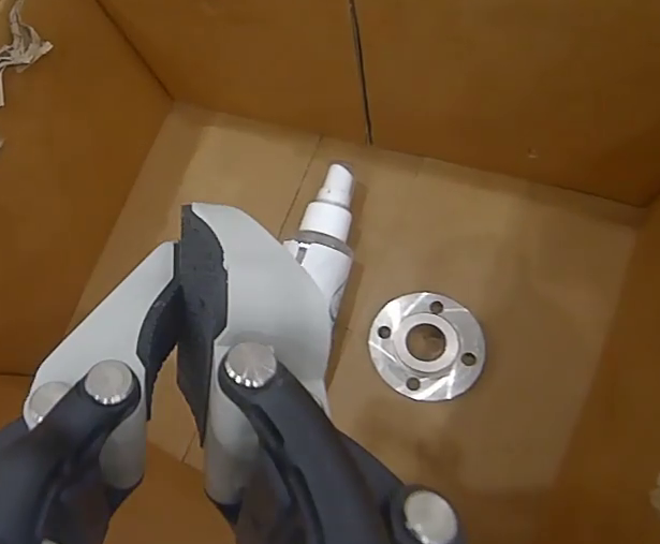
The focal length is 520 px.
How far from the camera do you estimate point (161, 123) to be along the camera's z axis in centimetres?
34.4

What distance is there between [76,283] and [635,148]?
0.305m

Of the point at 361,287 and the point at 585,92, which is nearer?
the point at 585,92

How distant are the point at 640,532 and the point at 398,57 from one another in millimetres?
194

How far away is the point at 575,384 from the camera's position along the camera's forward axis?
0.288 meters

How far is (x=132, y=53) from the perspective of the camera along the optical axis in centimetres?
29.0

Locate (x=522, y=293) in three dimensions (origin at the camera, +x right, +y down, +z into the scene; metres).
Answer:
(0.097, 0.010, 0.297)

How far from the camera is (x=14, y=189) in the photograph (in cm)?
23.9

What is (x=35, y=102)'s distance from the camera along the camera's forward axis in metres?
0.235

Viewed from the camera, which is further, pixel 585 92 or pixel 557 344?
pixel 557 344

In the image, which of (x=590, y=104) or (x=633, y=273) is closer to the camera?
(x=590, y=104)

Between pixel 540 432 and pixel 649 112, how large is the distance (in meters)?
0.155

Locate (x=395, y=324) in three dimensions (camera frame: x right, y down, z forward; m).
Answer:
(0.033, 0.027, 0.295)

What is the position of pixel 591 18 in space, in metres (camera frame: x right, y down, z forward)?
(0.084, -0.083, 0.182)

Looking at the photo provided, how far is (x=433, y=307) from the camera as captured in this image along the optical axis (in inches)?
11.81

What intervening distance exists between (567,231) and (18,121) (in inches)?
11.38

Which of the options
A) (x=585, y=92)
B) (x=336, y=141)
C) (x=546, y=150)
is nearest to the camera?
(x=585, y=92)

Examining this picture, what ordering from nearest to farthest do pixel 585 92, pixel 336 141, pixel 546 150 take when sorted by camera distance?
pixel 585 92, pixel 546 150, pixel 336 141

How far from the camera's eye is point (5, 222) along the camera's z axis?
240 millimetres

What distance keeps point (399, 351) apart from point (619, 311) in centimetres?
10.5

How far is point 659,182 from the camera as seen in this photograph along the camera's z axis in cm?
26.2

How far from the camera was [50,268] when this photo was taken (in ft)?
0.927

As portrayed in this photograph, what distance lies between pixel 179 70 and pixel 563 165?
21.6 cm
